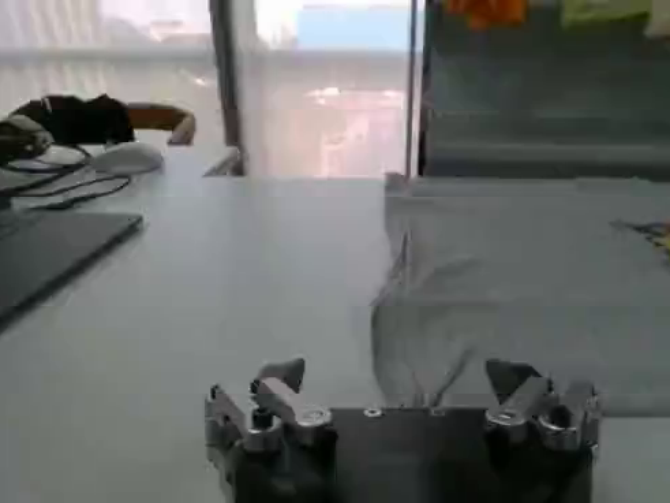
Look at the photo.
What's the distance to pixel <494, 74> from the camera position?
1.397 m.
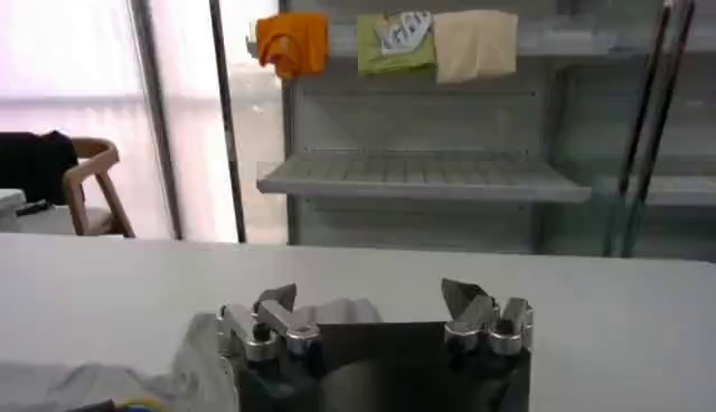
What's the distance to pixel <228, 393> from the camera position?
0.269 m.
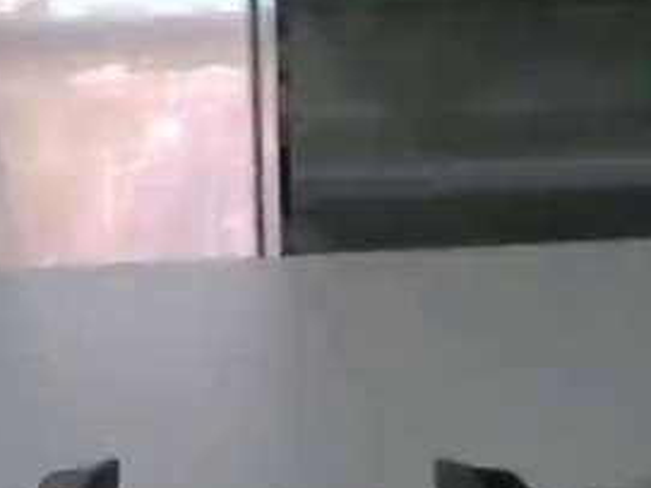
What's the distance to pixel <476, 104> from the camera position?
1.566 m.
